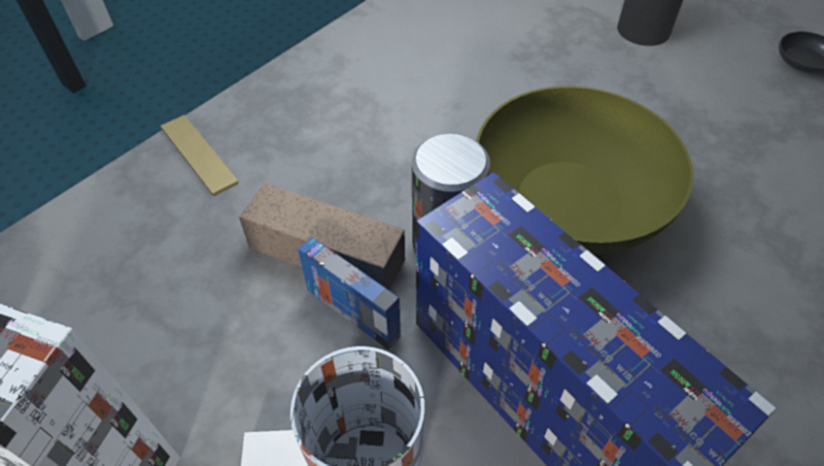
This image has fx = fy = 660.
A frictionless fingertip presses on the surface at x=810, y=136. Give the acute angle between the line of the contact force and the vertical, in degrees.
0 deg
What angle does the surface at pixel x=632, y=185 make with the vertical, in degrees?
55 deg
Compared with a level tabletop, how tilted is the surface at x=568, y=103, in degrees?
70 deg
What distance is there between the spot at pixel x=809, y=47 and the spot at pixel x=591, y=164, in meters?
0.369 m
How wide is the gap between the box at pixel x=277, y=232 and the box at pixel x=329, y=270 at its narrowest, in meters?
0.004 m
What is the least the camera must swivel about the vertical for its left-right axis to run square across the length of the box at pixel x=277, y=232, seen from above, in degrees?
67 deg
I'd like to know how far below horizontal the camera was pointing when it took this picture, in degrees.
52 deg
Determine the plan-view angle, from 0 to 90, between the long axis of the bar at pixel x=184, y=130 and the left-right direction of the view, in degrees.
53 deg
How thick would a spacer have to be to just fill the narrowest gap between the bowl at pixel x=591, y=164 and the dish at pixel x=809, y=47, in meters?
0.260 m
